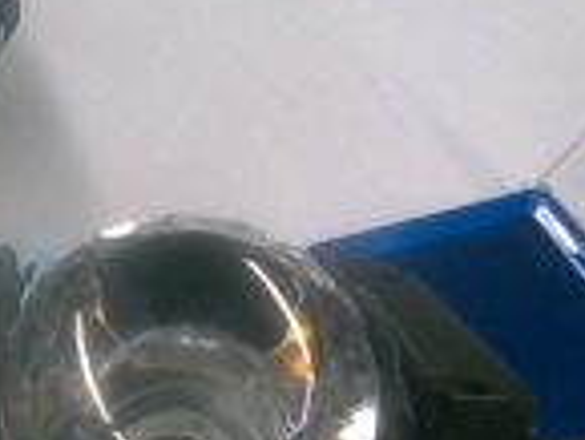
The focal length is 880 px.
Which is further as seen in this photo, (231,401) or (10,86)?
(10,86)

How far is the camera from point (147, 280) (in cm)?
8.9

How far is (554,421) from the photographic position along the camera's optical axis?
0.244 meters

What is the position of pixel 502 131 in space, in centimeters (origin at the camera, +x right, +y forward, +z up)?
(7.2, 34.4, 3.1)

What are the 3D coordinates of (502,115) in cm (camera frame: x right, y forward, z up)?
(7.4, 35.0, 3.7)

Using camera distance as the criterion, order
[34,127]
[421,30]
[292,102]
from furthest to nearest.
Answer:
[421,30] > [292,102] > [34,127]

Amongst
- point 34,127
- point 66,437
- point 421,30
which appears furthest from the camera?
point 421,30

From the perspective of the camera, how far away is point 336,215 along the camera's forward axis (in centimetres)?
29.9

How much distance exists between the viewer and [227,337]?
0.293ft

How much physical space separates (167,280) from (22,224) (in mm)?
195

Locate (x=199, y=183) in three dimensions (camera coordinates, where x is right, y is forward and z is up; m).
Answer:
(-0.032, 0.298, 0.012)

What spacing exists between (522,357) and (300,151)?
10.5 centimetres

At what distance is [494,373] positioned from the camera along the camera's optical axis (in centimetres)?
8.3

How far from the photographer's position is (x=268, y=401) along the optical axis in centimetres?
8.5

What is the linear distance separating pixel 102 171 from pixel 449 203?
0.382ft

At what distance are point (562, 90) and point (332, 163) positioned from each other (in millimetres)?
104

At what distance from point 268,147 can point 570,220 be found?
0.322 ft

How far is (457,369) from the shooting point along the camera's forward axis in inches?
3.25

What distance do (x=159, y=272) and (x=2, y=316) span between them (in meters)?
0.017

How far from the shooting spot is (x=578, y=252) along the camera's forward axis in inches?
11.25

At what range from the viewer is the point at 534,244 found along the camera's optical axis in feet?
0.941

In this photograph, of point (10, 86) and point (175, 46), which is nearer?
point (10, 86)

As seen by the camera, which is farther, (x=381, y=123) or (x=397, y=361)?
(x=381, y=123)
